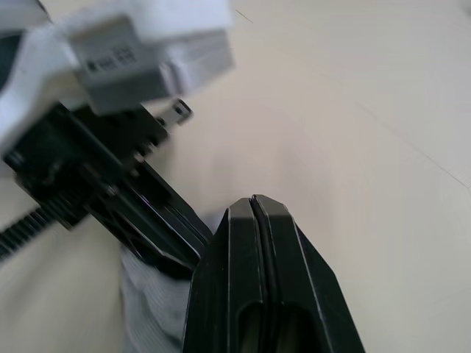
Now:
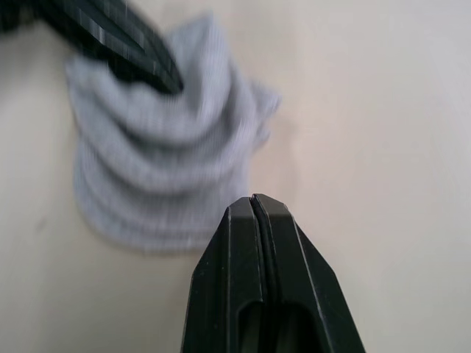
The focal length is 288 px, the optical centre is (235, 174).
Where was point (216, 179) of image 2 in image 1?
out of view
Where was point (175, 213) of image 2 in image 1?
out of view
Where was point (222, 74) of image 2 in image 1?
hidden
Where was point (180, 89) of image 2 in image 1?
hidden
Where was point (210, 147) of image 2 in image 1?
hidden
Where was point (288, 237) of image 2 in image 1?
on the gripper
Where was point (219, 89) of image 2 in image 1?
hidden
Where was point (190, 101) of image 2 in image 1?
hidden
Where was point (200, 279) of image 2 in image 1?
on the gripper
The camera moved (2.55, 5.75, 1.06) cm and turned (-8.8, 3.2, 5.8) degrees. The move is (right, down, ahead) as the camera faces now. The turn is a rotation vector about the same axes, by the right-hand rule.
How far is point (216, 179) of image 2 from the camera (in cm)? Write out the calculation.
In image 1: out of view, so can't triangulate
Estimated depth ≈ 10.7 cm
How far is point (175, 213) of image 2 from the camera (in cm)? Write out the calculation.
In image 1: out of view, so can't triangulate
Estimated depth ≈ 10.3 cm
